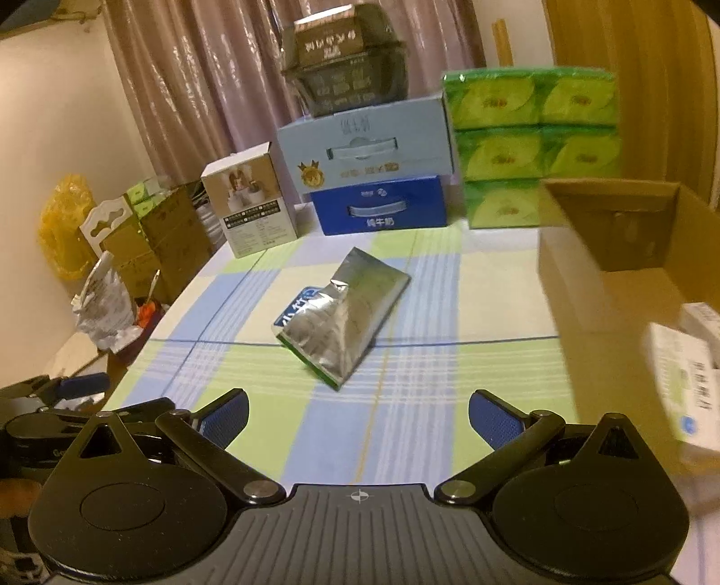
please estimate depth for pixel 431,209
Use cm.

51.6cm.

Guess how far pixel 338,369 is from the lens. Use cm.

33.8cm.

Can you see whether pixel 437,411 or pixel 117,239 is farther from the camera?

Pixel 117,239.

